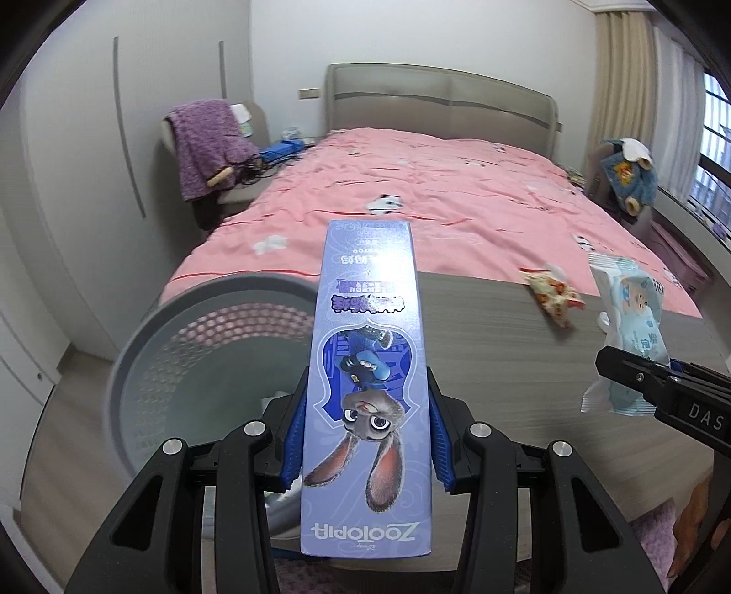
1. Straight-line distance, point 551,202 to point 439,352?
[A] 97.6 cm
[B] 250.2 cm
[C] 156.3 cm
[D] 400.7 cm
A
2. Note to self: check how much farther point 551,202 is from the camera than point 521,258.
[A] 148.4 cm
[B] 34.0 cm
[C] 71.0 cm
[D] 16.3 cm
B
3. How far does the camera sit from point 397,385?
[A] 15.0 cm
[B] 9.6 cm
B
